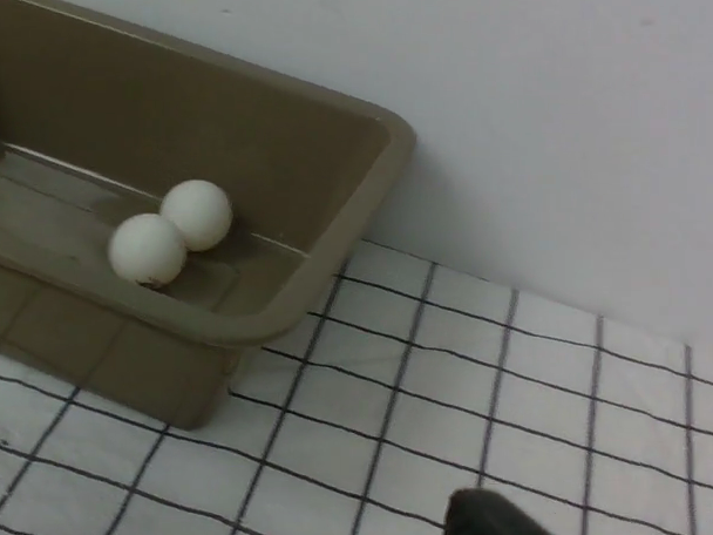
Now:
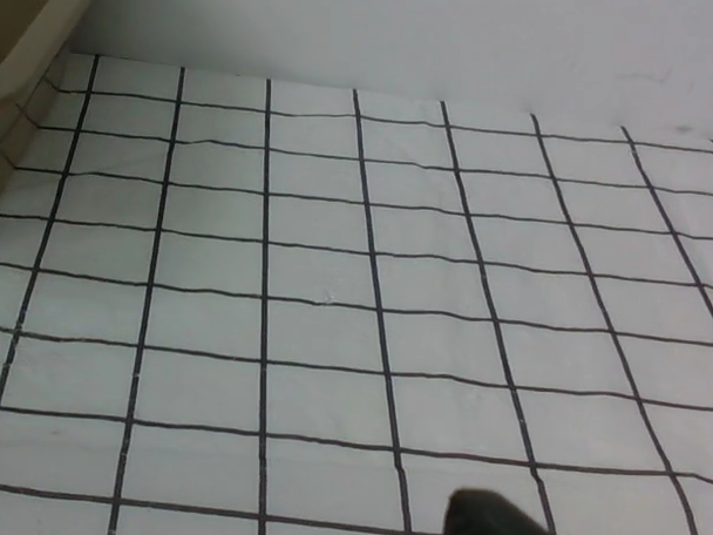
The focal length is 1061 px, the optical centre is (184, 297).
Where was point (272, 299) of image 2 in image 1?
out of view
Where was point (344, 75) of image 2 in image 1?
[591, 298]
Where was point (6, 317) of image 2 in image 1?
[229, 507]
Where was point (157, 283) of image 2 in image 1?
[371, 498]
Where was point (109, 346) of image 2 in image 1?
out of view
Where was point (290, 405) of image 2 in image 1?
out of view
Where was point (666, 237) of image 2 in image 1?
out of view
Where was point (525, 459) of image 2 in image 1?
out of view
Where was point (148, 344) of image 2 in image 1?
out of view
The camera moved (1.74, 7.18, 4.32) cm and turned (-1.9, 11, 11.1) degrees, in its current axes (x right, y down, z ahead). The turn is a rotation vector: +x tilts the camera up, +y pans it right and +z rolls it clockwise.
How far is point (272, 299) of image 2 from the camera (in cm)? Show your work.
In image 1: out of view, so can't triangulate
Estimated depth ≈ 44.3 cm
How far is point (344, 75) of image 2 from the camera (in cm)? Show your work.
In image 1: (591, 298)
Lens distortion: small
With the camera's turn undone = (591, 298) rotated by (1.9, -11, -11.1) degrees = (362, 208)
Disparity in y = 208 - 75 = 133 px
Pixels from centre = 208 - 297 = -89 px
Depth = (focal length · move down - pixels from centre · move ahead) / disparity = (1061 · 7.18 - (-89) · 4.32) / 133 = (7617.98 - (-384.48)) / 133 = 8002.46 / 133 = 60.2 cm
